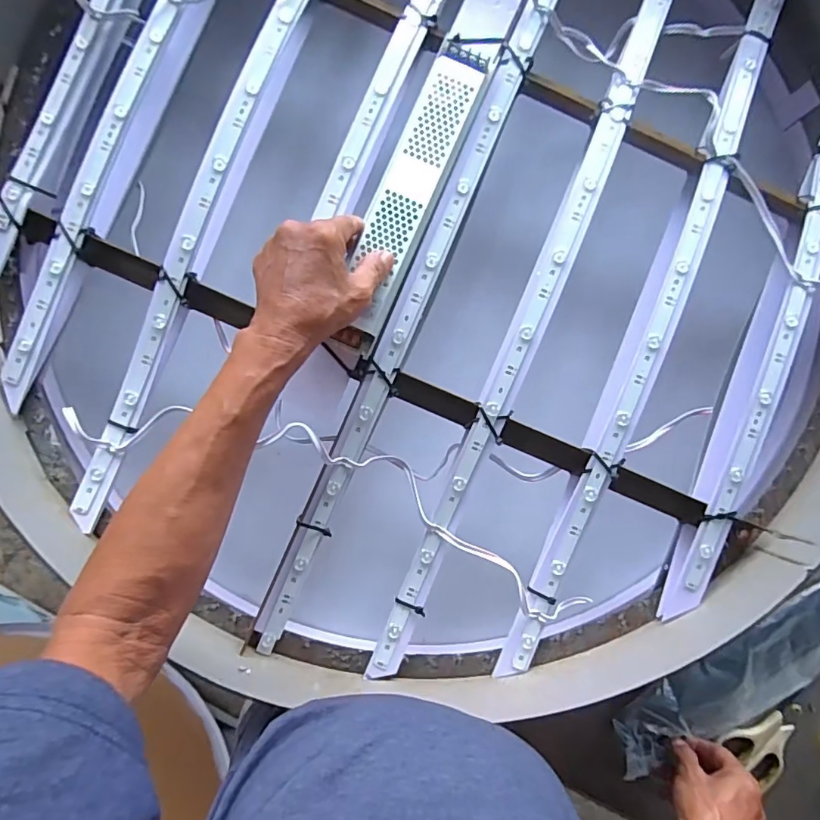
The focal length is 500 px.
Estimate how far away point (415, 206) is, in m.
0.45
